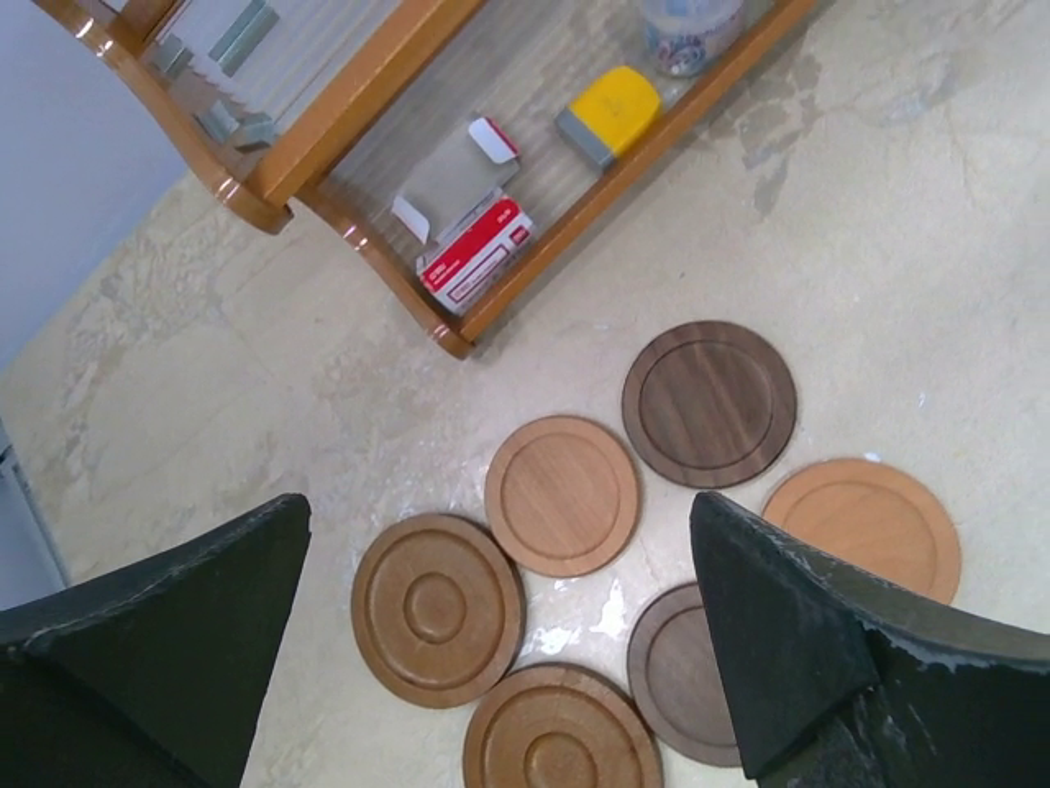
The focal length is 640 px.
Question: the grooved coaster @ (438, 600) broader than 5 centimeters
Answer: yep

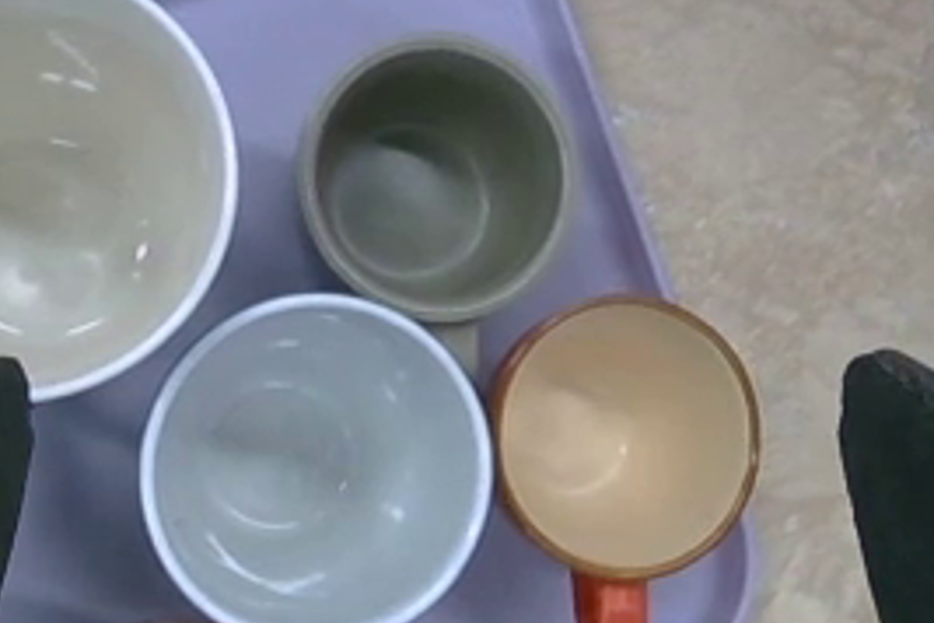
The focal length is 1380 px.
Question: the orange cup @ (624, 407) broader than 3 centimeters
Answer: yep

